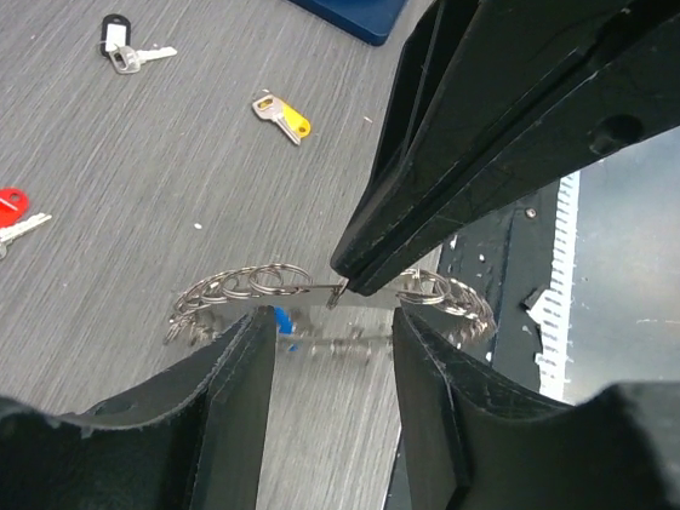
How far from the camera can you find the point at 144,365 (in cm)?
30.8

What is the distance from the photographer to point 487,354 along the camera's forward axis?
0.380 meters

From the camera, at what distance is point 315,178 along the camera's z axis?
1.304 ft

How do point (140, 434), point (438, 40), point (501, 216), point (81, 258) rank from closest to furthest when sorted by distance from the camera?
1. point (140, 434)
2. point (438, 40)
3. point (81, 258)
4. point (501, 216)

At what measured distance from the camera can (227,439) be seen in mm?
85

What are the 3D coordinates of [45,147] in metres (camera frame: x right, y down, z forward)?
(-0.214, -0.078, 0.344)

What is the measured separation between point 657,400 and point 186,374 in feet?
0.250

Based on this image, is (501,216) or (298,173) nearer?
(298,173)

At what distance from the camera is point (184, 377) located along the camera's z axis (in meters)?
0.087

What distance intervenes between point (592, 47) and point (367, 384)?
29.3cm

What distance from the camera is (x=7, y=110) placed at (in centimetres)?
34.7

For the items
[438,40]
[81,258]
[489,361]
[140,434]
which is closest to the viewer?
[140,434]

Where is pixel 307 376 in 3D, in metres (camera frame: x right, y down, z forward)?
(-0.023, 0.085, 0.335)

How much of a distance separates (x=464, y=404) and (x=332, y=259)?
7.6cm

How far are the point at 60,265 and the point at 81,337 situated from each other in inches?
2.04

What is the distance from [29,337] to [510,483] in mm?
324

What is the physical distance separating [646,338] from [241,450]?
0.450m

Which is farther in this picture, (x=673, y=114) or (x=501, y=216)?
(x=501, y=216)

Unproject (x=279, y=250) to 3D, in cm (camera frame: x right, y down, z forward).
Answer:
(-4.6, -0.4, 36.4)

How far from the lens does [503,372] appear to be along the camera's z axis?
37.7cm

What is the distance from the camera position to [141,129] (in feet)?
1.216

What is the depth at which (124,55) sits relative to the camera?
38.7 centimetres

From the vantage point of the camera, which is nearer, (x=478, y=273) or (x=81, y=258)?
(x=81, y=258)
